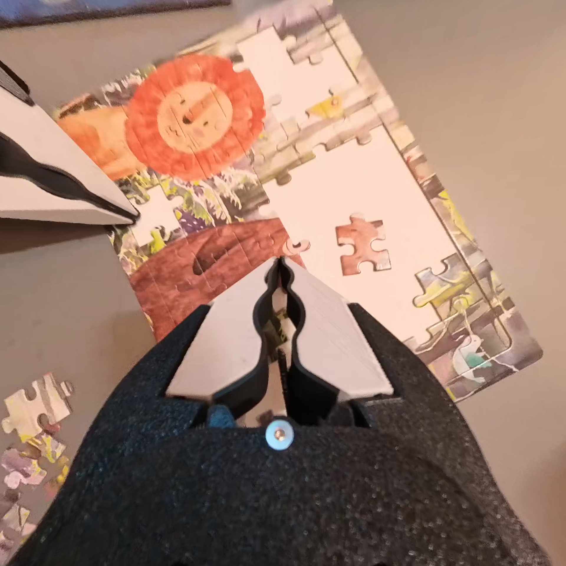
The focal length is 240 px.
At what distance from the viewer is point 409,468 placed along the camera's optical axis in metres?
0.046

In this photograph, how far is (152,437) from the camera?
55 millimetres

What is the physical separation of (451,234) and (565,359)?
0.343 ft

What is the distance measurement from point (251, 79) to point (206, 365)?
197mm

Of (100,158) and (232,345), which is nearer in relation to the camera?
(232,345)

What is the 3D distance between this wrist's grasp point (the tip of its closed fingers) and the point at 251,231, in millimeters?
30

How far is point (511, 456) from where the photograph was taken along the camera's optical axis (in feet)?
0.481

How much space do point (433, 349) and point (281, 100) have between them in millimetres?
199

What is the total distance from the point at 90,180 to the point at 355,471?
18.0 centimetres

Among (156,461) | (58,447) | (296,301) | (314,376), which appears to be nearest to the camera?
(156,461)

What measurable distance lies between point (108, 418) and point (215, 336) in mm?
33

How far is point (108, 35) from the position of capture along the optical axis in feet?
0.573

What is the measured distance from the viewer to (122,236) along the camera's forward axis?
163mm

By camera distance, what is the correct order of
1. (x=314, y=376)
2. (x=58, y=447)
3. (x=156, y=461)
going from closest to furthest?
1. (x=156, y=461)
2. (x=314, y=376)
3. (x=58, y=447)

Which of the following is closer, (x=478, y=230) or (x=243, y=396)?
(x=243, y=396)

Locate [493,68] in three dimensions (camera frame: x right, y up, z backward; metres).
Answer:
(0.147, 0.149, -0.165)

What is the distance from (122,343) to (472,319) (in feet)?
0.753

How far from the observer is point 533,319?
0.499ft

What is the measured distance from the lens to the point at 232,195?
16.4 cm

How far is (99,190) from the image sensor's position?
140 millimetres

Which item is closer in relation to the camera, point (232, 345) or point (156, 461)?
point (156, 461)

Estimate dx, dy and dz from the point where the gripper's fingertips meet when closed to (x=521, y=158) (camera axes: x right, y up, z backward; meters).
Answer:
(0.162, 0.069, -0.008)

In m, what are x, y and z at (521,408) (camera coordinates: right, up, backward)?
(0.149, -0.078, -0.148)

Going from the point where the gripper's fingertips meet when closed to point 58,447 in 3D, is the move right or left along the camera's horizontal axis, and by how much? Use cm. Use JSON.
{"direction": "left", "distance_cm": 14.4}

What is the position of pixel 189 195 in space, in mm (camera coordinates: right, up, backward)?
(-64, 60, -164)

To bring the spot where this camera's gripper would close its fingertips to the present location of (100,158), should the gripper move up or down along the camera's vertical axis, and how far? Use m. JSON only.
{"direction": "up", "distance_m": 0.073}

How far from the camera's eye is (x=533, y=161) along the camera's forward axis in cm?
16.0
